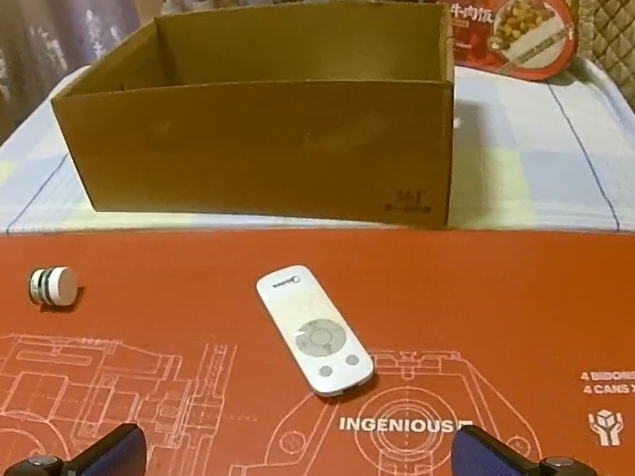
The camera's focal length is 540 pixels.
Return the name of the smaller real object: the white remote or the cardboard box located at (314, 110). the white remote
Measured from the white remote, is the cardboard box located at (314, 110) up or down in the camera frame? up
